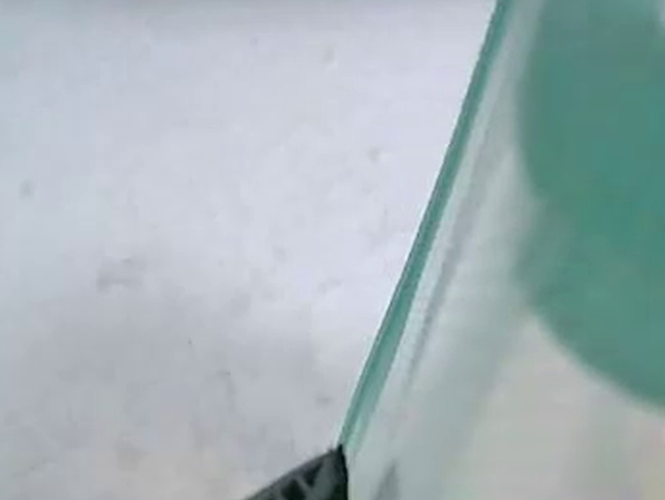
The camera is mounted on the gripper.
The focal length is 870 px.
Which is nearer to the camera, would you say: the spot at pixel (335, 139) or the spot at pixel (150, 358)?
the spot at pixel (150, 358)
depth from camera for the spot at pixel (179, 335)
31.9 cm
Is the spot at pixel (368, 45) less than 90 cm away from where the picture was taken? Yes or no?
yes
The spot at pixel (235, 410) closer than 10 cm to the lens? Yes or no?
no
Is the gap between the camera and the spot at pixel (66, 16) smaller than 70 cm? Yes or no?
yes
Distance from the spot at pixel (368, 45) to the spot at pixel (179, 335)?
19.4 cm
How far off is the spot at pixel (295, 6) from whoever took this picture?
46.4 cm
